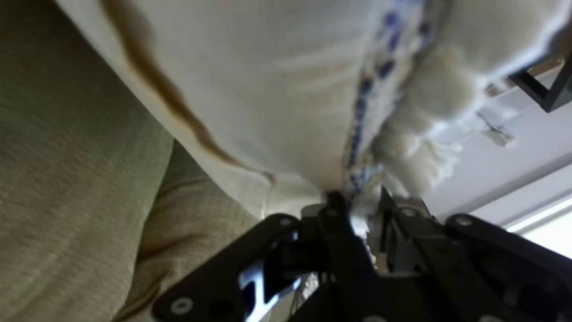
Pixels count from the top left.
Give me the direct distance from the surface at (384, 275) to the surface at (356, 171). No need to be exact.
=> 7 cm.
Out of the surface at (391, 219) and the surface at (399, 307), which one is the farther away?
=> The surface at (391, 219).
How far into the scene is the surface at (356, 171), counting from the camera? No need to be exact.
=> 15 cm.
